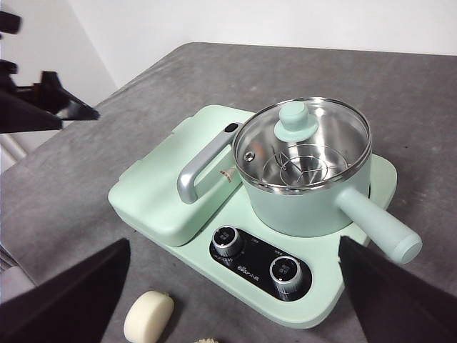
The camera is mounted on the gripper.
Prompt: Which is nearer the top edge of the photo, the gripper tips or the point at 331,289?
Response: The gripper tips are closer to the top edge than the point at 331,289.

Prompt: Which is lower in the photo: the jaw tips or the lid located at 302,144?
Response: In the photo, the jaw tips appear lower than the lid located at 302,144.

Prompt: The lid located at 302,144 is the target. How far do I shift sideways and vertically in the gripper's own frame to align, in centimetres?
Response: The gripper should go 7.7 centimetres right and 3.3 centimetres down.

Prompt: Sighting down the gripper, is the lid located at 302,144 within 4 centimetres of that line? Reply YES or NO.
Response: NO

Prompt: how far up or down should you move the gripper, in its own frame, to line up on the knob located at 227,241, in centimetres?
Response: The gripper should go 14.4 centimetres down.

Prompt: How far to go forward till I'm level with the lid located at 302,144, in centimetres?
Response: 24.7 centimetres in the pointing direction.

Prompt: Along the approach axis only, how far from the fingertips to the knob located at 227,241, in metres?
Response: Looks like 0.221 metres.

